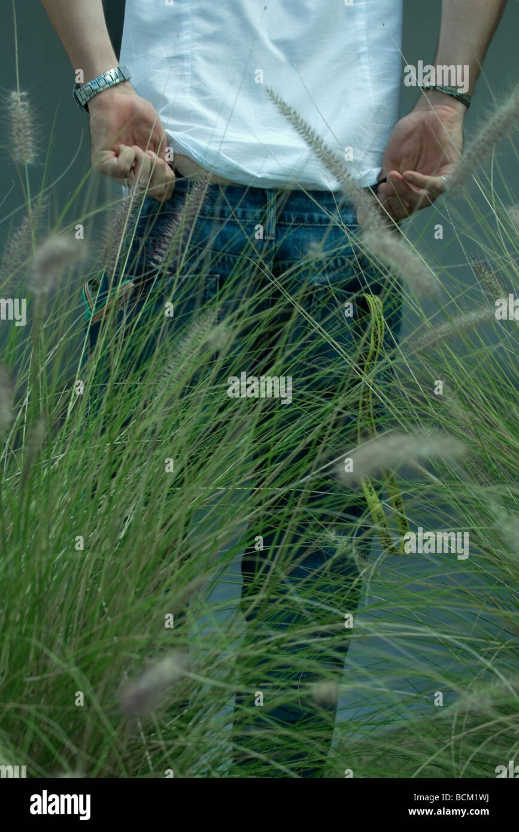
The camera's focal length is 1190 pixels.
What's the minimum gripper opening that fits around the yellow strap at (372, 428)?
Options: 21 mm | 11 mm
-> 21 mm
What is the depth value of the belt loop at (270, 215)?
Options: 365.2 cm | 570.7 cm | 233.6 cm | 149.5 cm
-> 149.5 cm
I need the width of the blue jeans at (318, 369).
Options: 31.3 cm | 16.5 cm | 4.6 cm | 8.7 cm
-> 31.3 cm
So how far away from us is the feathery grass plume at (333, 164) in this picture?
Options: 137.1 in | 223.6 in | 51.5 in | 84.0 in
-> 51.5 in
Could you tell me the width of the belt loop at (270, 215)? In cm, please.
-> 1.0 cm
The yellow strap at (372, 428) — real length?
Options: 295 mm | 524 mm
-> 295 mm
